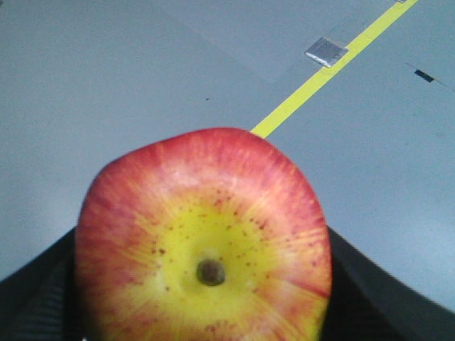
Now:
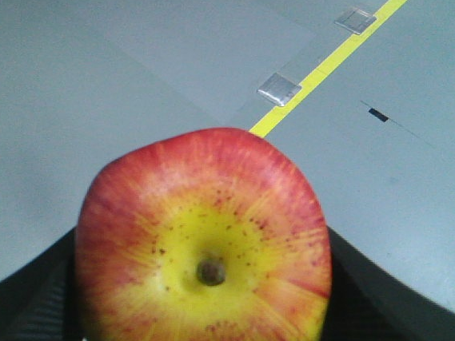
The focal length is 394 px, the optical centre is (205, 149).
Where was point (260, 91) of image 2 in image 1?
[307, 54]
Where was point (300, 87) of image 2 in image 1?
[346, 50]
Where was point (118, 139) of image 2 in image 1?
[171, 95]
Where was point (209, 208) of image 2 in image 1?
moved
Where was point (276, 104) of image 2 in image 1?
[323, 65]
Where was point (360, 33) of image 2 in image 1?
[404, 1]
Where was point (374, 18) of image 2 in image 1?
out of view
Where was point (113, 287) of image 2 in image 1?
moved
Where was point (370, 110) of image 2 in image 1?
[416, 71]
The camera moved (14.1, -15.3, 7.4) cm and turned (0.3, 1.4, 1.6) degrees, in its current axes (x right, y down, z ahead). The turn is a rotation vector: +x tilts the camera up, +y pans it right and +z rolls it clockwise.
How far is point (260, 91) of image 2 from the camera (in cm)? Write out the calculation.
Match in image 1: (307, 54)
Lens distortion: small
With the camera's turn undone = (307, 54) rotated by (-0.3, -1.4, -1.6) degrees = (294, 54)
Disparity in y = 54 - 91 = -37 px
Pixels from centre = 54 - 149 = -95 px
Depth = (focal length * move down - pixels from centre * move ahead) / disparity = (394 * (-15.3) - (-95) * 7.4) / (-37) = (-6028.2 - (-703)) / (-37) = -5325.2 / (-37) = 143.9 cm
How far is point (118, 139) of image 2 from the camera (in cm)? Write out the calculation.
Match in image 1: (171, 95)
Lens distortion: small
With the camera's turn undone = (171, 95) rotated by (-0.3, -1.4, -1.6) degrees = (160, 98)
Disparity in x = 160 - 118 = 42 px
Pixels from centre = 160 - 205 = -45 px
Depth = (focal length * move right - pixels from centre * move ahead) / disparity = (394 * 14.1 - (-45) * 7.4) / 42 = (5555.4 - (-333)) / 42 = 5888.4 / 42 = 140.2 cm
